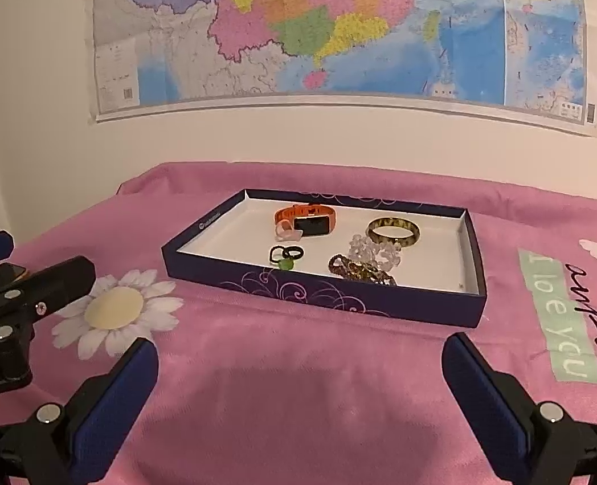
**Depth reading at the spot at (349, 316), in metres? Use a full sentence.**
The spot at (349, 316) has a depth from the camera of 0.276 m.

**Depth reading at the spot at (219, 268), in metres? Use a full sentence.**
The spot at (219, 268) has a depth from the camera of 0.310 m.

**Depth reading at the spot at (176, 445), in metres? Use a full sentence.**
The spot at (176, 445) has a depth from the camera of 0.170 m.

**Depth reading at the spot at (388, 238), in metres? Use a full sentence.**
The spot at (388, 238) has a depth from the camera of 0.372 m.

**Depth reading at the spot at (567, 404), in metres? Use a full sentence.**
The spot at (567, 404) has a depth from the camera of 0.164 m.

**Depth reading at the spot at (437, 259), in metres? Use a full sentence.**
The spot at (437, 259) has a depth from the camera of 0.347 m.

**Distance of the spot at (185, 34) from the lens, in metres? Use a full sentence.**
From the viewpoint of this photo, the spot at (185, 34) is 0.510 m away.

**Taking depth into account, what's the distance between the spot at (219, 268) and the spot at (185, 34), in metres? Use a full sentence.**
Measured point to point, the spot at (219, 268) and the spot at (185, 34) are 0.452 m apart.

